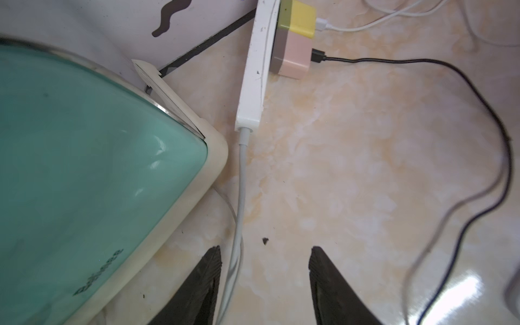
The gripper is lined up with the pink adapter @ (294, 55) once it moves 1.4 in to the right and 3.5 in up.
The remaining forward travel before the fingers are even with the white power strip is 5.6 in.
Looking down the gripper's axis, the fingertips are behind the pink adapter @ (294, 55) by 6.6 in.
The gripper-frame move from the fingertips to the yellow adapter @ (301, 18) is 1.8 in to the right, 5.0 in up and 7.7 in forward.
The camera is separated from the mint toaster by 3.5 in.
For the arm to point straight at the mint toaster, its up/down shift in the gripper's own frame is 1.6 in up.
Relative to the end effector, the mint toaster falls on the left.
